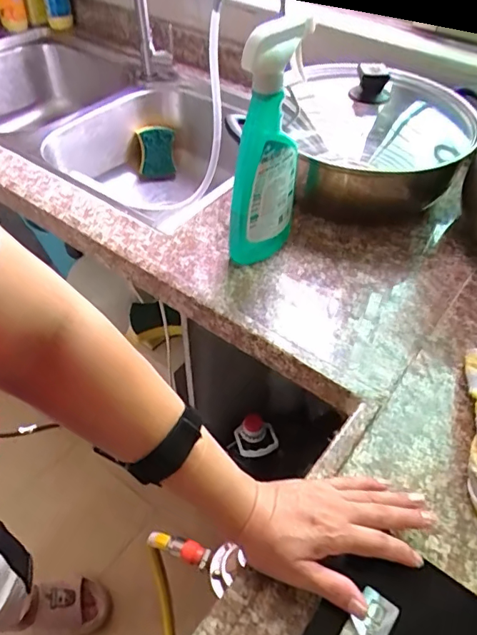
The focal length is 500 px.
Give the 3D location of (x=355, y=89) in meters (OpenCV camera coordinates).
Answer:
(0.155, -0.303, 0.660)

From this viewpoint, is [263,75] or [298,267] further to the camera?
[298,267]

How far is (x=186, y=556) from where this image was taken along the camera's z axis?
22.98 inches

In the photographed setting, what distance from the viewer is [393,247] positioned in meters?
0.667

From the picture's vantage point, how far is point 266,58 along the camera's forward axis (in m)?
0.468

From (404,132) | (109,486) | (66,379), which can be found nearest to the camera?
(66,379)

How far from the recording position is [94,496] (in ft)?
4.024

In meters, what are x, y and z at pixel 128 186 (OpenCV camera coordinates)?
(-0.230, -0.273, 1.036)

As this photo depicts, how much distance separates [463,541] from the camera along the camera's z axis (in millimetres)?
422

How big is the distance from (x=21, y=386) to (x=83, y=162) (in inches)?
29.01

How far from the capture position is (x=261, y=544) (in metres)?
0.377

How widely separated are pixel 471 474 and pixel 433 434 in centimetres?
5.3

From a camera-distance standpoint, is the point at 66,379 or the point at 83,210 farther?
the point at 83,210

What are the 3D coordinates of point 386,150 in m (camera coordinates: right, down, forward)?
(0.217, -0.244, 0.727)

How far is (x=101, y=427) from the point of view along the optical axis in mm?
336

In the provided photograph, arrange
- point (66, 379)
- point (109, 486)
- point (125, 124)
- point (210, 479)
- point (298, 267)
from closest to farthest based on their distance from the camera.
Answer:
point (66, 379) → point (210, 479) → point (298, 267) → point (125, 124) → point (109, 486)

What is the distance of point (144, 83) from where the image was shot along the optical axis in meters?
0.960

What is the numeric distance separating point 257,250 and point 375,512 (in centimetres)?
34.6

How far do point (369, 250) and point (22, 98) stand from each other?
90.5 cm

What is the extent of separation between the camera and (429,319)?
588mm

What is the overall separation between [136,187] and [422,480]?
80.2 centimetres

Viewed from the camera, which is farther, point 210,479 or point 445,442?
point 445,442

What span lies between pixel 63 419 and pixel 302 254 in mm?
396
